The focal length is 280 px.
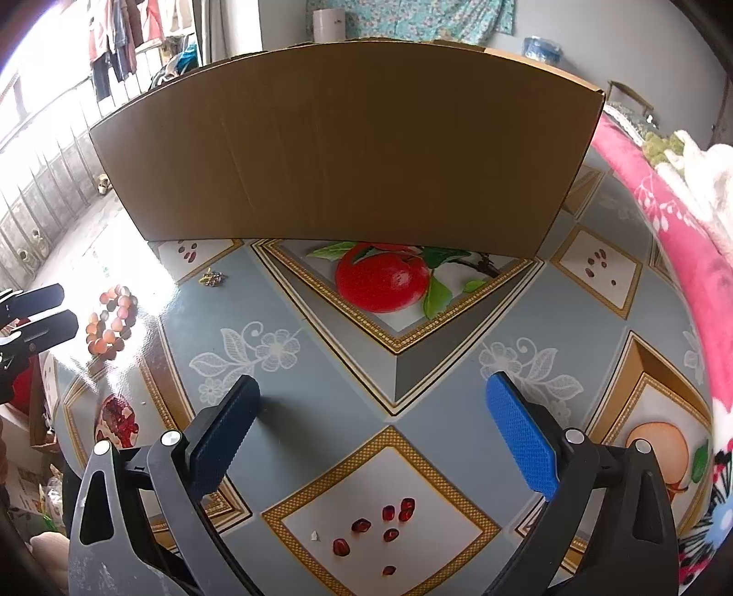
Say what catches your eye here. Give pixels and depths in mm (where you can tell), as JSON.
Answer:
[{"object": "trinket", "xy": [213, 278], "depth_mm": 152}, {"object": "pink blanket", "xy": [678, 229]}, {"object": "box", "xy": [348, 146], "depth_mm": 111}]

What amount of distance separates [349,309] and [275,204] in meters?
0.072

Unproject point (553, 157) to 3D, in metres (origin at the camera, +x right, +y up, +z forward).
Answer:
(0.081, 0.065, 0.097)

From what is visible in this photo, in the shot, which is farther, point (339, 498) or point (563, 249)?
point (563, 249)

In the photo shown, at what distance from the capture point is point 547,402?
0.352ft

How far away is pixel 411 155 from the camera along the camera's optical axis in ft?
0.368

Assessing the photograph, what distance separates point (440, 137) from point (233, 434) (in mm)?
140

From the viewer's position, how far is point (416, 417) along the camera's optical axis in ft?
0.355

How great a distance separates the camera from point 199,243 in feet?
0.563

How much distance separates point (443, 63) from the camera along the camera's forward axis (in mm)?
73

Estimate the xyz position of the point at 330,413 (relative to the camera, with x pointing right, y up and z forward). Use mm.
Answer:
(-18, -46, 109)

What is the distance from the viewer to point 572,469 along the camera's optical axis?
0.161 ft

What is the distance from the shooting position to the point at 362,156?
11.5 cm

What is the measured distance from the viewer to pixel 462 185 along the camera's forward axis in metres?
0.122

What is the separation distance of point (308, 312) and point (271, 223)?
0.202 feet

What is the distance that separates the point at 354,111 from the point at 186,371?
145mm

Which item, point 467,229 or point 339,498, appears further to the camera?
point 467,229

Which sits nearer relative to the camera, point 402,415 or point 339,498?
point 339,498
